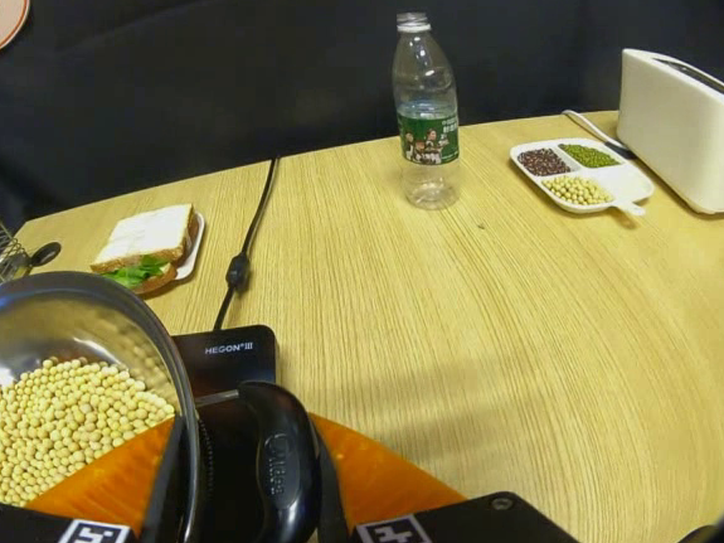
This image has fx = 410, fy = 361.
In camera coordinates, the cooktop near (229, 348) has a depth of 25 centimeters.
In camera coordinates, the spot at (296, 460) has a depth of 11 centimeters.
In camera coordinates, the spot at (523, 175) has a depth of 48 centimeters.
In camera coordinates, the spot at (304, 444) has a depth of 11 centimeters.
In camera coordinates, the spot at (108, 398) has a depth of 17 centimeters.
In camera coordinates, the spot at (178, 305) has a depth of 35 centimeters.
